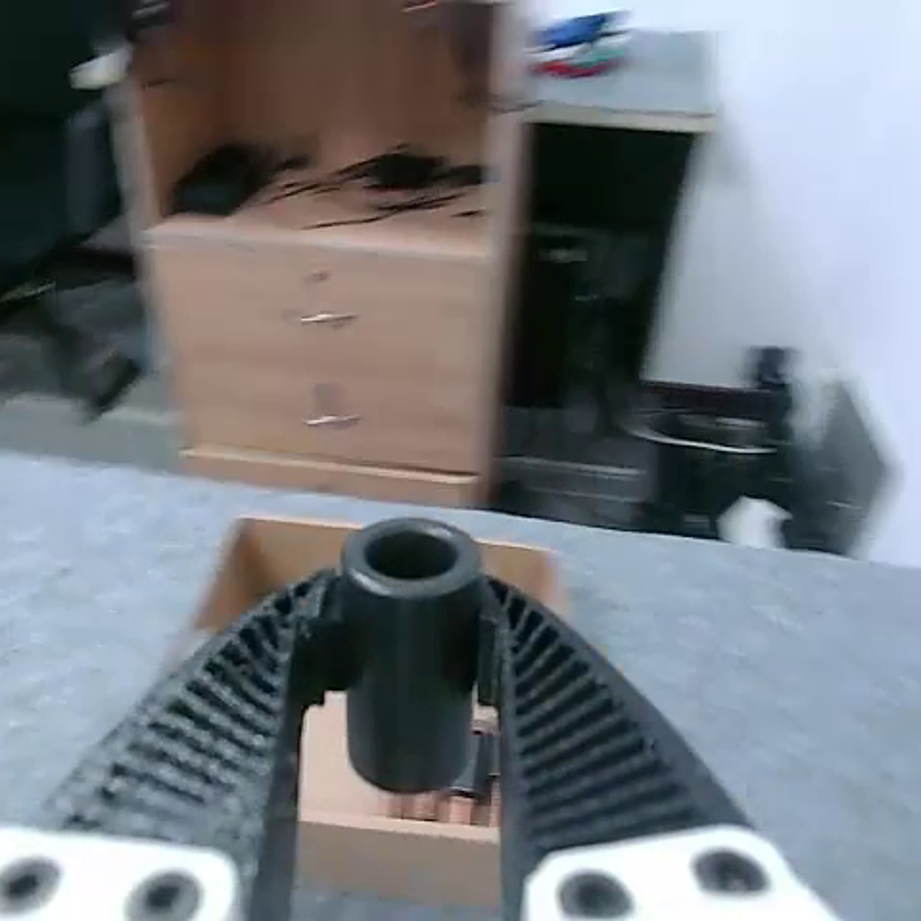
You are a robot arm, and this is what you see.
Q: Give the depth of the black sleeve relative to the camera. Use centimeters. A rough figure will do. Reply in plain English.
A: The distance between the lens and the black sleeve is 12cm.
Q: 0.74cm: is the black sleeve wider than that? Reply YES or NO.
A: YES.
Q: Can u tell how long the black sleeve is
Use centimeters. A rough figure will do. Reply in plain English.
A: The estimated length of the black sleeve is 4cm.
